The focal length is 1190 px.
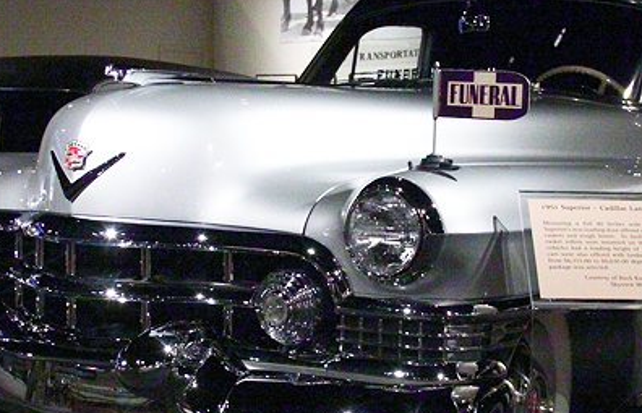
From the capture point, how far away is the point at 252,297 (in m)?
2.75

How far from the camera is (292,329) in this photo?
2683mm

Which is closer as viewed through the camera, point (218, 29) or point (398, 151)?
point (398, 151)

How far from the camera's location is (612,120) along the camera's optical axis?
3423 mm

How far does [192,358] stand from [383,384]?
17.4 inches

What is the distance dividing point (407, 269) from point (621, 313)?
0.65m

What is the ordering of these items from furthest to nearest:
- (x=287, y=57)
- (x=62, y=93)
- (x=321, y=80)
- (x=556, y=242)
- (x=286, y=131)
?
(x=287, y=57) > (x=62, y=93) > (x=321, y=80) > (x=286, y=131) > (x=556, y=242)

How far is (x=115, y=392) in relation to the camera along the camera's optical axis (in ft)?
9.25

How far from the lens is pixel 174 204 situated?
113 inches

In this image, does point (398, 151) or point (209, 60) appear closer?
point (398, 151)

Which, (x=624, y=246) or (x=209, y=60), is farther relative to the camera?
(x=209, y=60)

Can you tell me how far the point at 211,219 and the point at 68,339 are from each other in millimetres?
491

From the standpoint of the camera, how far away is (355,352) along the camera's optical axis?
2658 mm

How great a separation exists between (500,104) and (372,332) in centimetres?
64

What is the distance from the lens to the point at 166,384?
8.78ft

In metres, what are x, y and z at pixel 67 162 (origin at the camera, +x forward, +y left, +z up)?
(3.10, 0.65, 0.11)

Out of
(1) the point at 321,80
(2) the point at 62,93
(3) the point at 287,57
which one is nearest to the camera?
(1) the point at 321,80

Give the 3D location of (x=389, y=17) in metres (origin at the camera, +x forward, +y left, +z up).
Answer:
(4.41, -0.26, 0.70)

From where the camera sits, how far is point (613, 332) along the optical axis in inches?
118

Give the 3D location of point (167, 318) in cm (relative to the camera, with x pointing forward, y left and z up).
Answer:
(287, 37, -27)

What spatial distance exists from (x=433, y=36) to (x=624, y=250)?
185cm

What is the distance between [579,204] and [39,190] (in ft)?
4.82

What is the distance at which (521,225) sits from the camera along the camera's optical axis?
8.86 feet
